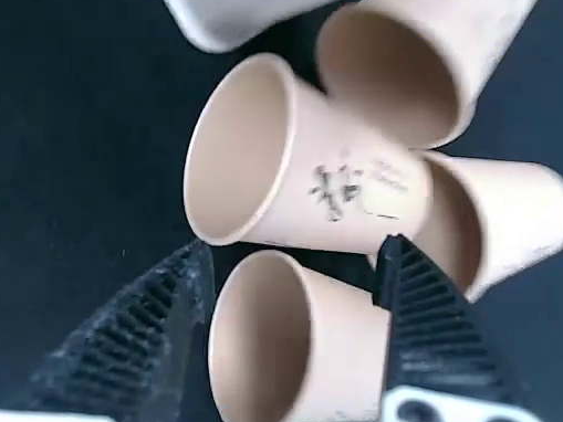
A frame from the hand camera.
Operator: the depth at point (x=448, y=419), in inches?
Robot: The camera is 3.1 in from point (x=448, y=419).
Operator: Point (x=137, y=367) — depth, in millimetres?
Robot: The depth is 94 mm.
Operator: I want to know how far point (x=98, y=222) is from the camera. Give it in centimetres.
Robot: Depth: 20.0 cm.
